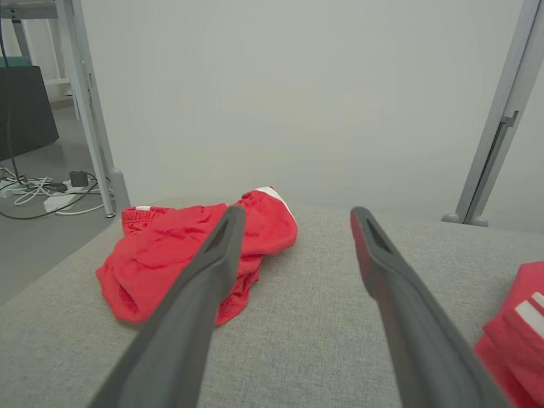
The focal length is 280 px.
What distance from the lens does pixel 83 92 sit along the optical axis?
31.16 inches

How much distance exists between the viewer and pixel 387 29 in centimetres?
52.0

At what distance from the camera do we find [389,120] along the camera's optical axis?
0.59 m

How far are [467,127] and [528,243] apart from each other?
328mm

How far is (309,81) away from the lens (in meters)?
0.61

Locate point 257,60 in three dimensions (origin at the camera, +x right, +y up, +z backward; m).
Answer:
(-0.032, 0.323, -0.621)

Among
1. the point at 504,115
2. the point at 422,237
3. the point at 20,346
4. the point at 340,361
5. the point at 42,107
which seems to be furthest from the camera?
the point at 42,107

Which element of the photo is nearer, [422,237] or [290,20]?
[422,237]

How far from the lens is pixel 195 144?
76.3 centimetres

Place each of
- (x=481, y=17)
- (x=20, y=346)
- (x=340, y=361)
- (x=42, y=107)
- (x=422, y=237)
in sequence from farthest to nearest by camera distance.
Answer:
(x=42, y=107), (x=481, y=17), (x=422, y=237), (x=20, y=346), (x=340, y=361)

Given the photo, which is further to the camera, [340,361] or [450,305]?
[450,305]

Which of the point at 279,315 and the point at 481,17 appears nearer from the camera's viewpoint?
the point at 279,315

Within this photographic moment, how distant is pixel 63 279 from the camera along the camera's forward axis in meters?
0.31

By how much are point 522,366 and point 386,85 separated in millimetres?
563

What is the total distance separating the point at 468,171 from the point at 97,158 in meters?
1.08

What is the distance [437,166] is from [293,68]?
0.40 m

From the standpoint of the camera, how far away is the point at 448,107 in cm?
54.8

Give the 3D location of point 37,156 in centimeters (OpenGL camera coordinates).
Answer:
(-131.7, 26.7, -166.8)

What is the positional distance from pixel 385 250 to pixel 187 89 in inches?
28.60

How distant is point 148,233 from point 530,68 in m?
0.72

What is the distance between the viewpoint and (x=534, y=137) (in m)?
0.52

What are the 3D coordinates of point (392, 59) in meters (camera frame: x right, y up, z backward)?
(0.251, 0.301, -0.541)

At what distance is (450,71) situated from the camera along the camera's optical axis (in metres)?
0.52
